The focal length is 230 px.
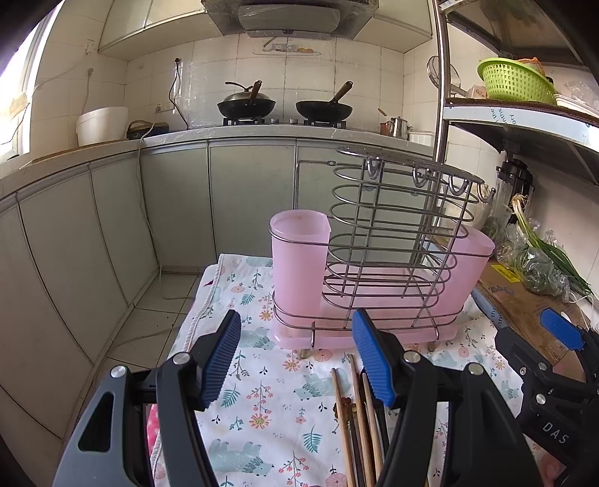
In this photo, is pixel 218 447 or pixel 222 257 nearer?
pixel 218 447

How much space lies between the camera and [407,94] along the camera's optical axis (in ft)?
3.945

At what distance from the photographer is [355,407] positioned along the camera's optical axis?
0.212 m

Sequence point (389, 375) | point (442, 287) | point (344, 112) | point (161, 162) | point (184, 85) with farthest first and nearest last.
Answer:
1. point (184, 85)
2. point (344, 112)
3. point (161, 162)
4. point (442, 287)
5. point (389, 375)

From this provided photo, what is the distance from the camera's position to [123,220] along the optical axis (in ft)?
2.713

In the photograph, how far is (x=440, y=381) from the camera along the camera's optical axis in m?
0.063

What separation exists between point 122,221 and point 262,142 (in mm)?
731

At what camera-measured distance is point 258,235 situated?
1.139 meters

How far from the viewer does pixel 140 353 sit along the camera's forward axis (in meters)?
0.728

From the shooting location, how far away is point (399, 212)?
3.614ft

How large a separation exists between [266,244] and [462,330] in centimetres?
99.0

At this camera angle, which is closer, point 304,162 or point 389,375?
point 389,375

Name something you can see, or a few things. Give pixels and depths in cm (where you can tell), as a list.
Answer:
- pink plastic utensil holder (299, 258): 22.0 cm
- tiled floor (149, 318): 90.6 cm
- wire rack (396, 224)
- floral cloth (270, 404): 21.8 cm

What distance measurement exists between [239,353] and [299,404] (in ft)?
0.340

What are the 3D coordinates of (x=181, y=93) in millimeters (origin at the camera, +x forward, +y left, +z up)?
(1176, 816, 1137)

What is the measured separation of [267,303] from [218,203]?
823 mm

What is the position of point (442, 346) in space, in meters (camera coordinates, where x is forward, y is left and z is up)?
(0.284, -0.223, -0.141)

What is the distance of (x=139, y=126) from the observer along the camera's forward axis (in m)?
0.954
